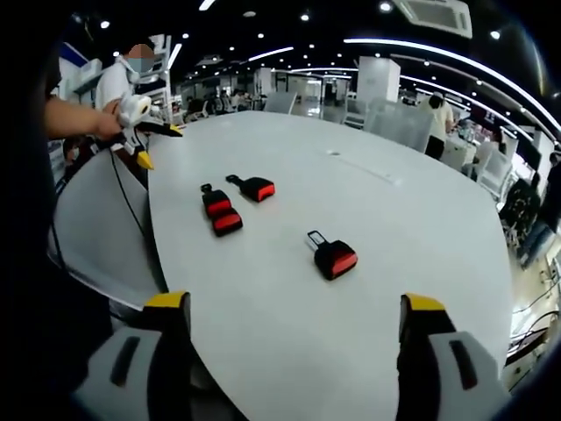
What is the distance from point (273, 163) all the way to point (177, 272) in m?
0.415

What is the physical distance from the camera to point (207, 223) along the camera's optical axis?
0.332 meters

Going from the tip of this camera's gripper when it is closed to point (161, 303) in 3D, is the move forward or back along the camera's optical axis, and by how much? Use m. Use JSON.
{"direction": "back", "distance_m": 0.047}

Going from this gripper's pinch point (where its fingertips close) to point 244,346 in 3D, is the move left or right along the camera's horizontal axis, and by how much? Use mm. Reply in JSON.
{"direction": "left", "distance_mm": 52}

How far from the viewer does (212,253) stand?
276mm

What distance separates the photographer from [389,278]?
23.8cm

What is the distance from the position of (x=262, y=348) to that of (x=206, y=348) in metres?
0.067

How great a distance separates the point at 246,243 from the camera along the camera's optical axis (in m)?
0.295

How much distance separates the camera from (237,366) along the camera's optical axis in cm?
14.8

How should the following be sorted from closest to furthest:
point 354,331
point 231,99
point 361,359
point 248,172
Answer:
point 361,359 < point 354,331 < point 248,172 < point 231,99

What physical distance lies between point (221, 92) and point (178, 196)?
666.3cm

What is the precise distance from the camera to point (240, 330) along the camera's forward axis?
18.4cm

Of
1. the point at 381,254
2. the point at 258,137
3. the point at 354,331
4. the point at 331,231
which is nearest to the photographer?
the point at 354,331

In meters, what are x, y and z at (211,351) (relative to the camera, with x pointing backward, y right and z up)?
(-0.158, -0.086, -0.156)

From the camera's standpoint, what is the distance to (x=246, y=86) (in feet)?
18.377

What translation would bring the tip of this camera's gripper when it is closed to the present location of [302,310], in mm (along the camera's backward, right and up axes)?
(-82, 16, -55)

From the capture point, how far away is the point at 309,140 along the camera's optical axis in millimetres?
768

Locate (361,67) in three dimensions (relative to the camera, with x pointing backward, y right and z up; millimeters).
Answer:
(-3700, 2132, 4222)

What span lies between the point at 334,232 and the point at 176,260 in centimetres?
27.3

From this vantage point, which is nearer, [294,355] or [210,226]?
[294,355]

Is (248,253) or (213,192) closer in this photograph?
(248,253)

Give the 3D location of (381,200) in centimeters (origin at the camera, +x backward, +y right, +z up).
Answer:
(-40.1, 22.7, 3.6)

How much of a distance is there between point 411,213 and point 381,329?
0.294 meters

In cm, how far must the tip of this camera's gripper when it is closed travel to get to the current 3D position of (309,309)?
10.2

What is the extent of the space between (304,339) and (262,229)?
0.646ft

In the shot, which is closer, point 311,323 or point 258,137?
point 311,323

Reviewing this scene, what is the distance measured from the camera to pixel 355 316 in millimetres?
198
